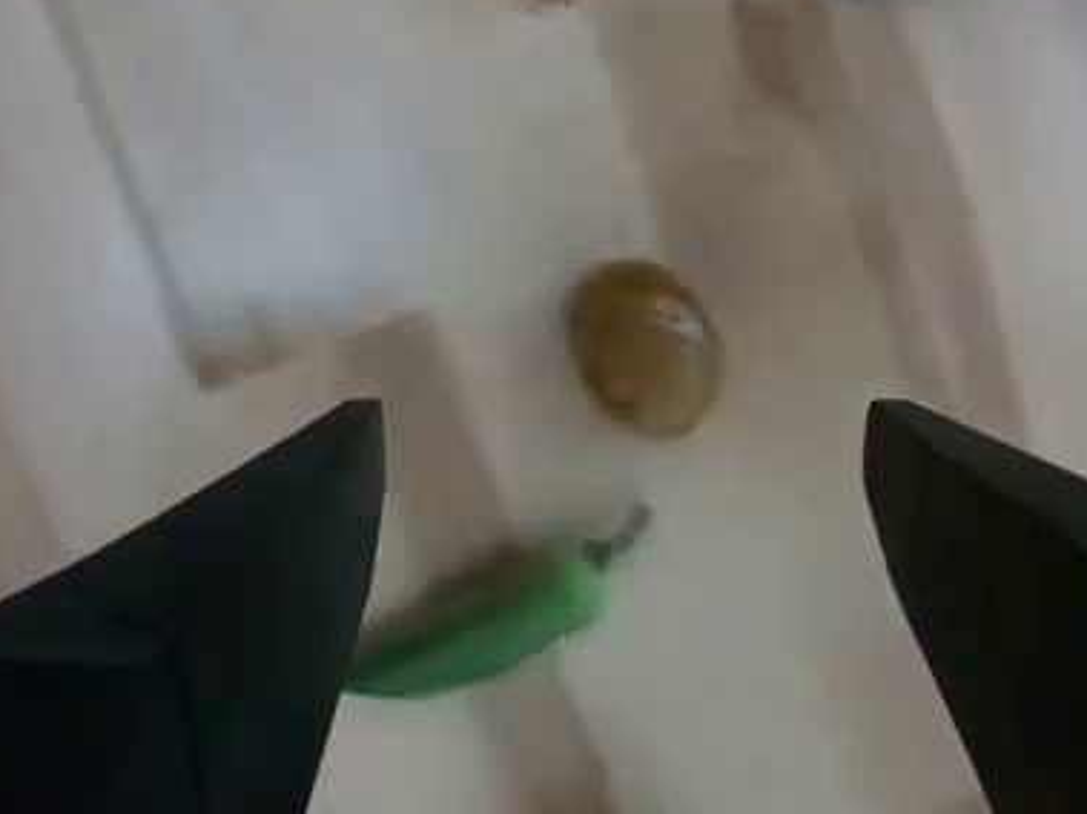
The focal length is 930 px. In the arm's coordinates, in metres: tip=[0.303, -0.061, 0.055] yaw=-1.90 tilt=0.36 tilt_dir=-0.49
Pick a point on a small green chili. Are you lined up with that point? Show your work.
Small green chili: at (494, 617)
Spot straight below the gripper: (605, 402)
Error right in the image ~ -0.020 m
Error up in the image ~ -0.037 m
Image right, in the arm's axes = (cos(yaw), sin(yaw)) = (cos(-1.90), sin(-1.90)) = (-0.323, -0.946)
Image up, in the arm's axes = (-sin(yaw), cos(yaw)) = (0.946, -0.323)
Move = error right * image right + error up * image up = -0.020 * (-0.323, -0.946) + (-0.037) * (0.946, -0.323) = (-0.029, 0.031) m
Goal = tip + move = (0.303, -0.061) + (-0.029, 0.031) = (0.274, -0.030) m
Distance to move = sqrt((-0.029)**2 + 0.031**2) = 0.042 m
Lined up (within 0.02 m)? 0.042 >= 0.02, so no
